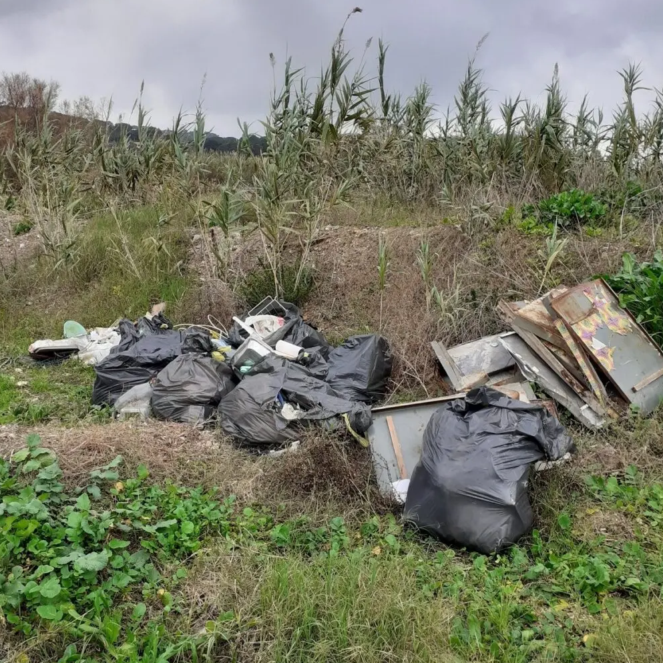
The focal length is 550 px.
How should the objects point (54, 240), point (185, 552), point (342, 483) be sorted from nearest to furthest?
point (185, 552) < point (342, 483) < point (54, 240)

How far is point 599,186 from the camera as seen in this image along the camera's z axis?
651 centimetres

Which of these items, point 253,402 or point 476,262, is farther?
point 476,262

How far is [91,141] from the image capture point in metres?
9.27

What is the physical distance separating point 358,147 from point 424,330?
4215mm

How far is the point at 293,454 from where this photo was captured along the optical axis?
331 centimetres

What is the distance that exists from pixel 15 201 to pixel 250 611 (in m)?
9.68

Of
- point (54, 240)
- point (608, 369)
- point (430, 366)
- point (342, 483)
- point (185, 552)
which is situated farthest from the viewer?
point (54, 240)

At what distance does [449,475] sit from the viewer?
2.81 metres

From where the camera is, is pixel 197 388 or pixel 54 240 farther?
pixel 54 240

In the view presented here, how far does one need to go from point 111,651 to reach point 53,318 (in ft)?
18.4

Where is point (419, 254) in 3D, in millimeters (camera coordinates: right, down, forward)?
(915, -803, 5725)

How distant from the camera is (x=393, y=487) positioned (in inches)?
128

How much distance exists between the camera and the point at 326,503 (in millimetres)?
3019

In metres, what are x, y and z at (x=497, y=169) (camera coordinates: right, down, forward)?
(2.11, -2.05, 7.02)

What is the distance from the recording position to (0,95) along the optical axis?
13.4m

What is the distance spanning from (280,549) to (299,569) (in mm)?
421

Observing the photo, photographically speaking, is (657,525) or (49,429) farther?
(49,429)

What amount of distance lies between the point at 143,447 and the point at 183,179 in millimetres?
4951

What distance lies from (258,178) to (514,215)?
2835mm

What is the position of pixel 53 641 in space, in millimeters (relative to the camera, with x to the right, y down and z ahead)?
(-1032, 1151, 2044)

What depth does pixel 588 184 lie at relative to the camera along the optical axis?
6.77m

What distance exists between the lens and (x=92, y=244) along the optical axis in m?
7.65
